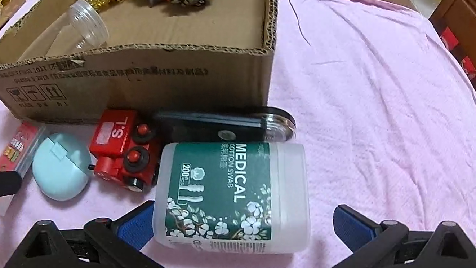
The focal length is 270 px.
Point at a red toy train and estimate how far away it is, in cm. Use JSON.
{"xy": [124, 148], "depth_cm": 16.4}
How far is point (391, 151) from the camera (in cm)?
19.7
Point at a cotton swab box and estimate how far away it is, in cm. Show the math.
Location: (228, 194)
Edge pixels: (155, 198), (308, 198)
Size in pixels = 308 − 155 = 153 px
Physical size ≈ 8.1 cm
Distance from the camera = focal length × physical size / size in pixels = 270 × 8.1 / 153 = 14.3 cm
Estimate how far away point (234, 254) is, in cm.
15.9
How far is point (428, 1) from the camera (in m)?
1.983
